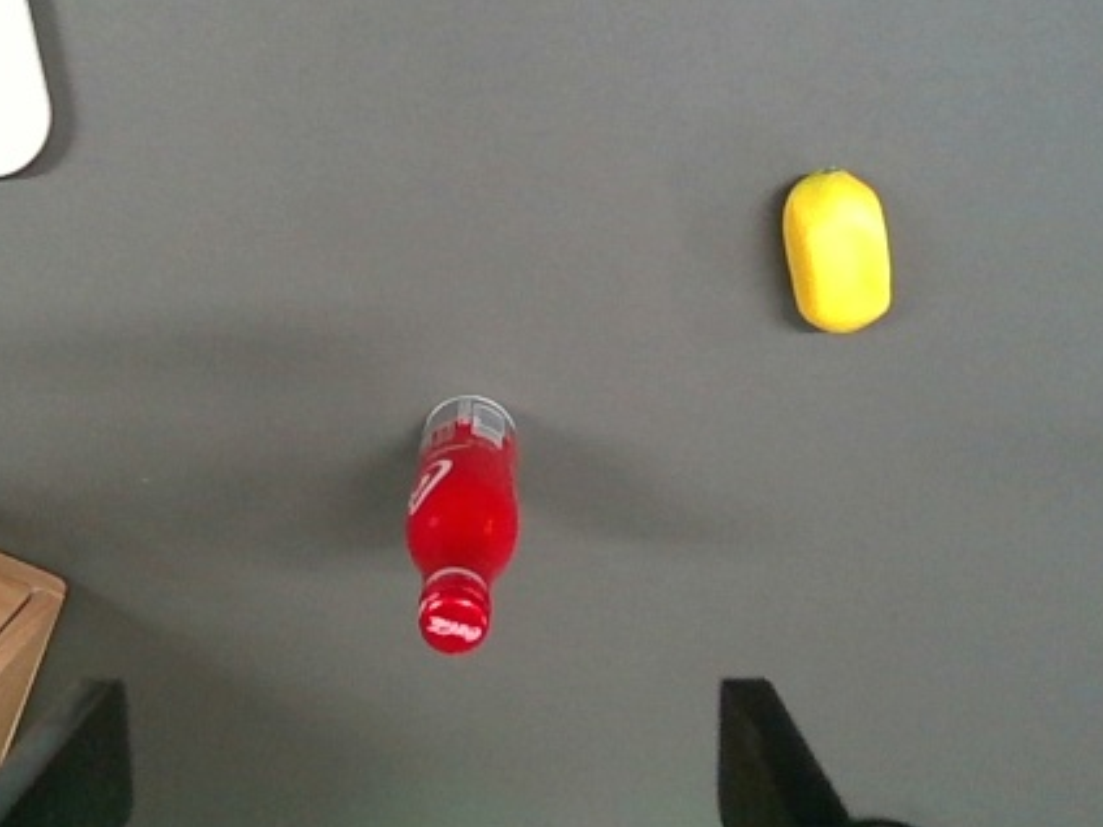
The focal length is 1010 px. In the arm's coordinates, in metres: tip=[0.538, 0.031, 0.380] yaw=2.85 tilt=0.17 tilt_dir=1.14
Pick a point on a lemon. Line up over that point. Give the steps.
Lemon: at (833, 248)
Spot straight below the gripper: (476, 240)
Error right in the picture ~ 0.174 m
Error up in the picture ~ 0.002 m
Picture right, in the arm's axes = (cos(yaw), sin(yaw)) = (cos(2.85), sin(2.85)) = (-0.958, 0.287)
Picture up, in the arm's axes = (-sin(yaw), cos(yaw)) = (-0.287, -0.958)
Move = error right * picture right + error up * picture up = 0.174 * (-0.958, 0.287) + 0.002 * (-0.287, -0.958) = (-0.167, 0.048) m
New position = tip + move = (0.538, 0.031) + (-0.167, 0.048) = (0.371, 0.079) m
Distance to move = sqrt((-0.167)**2 + 0.048**2) = 0.174 m
Lined up before the move (within 0.02 m)? 0.174 >= 0.02, so no
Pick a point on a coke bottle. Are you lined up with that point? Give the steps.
Coke bottle: at (466, 521)
Spot straight below the gripper: (476, 240)
Error right in the picture ~ -0.002 m
Error up in the picture ~ -0.100 m
Picture right, in the arm's axes = (cos(yaw), sin(yaw)) = (cos(2.85), sin(2.85)) = (-0.958, 0.287)
Picture up, in the arm's axes = (-sin(yaw), cos(yaw)) = (-0.287, -0.958)
Move = error right * picture right + error up * picture up = -0.002 * (-0.958, 0.287) + (-0.100) * (-0.287, -0.958) = (0.031, 0.095) m
New position = tip + move = (0.538, 0.031) + (0.031, 0.095) = (0.569, 0.126) m
Distance to move = sqrt(0.031**2 + 0.095**2) = 0.100 m
Lined up (within 0.02 m)? 0.100 >= 0.02, so no
